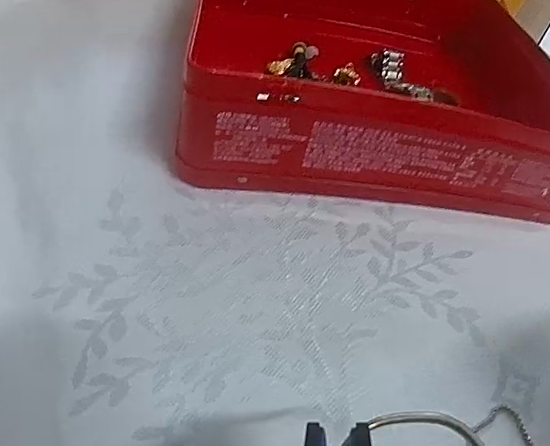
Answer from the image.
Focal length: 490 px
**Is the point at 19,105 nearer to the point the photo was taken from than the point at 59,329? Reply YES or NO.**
NO

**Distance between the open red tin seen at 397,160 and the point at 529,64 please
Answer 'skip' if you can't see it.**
19 centimeters

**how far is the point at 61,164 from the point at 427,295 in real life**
20 centimeters

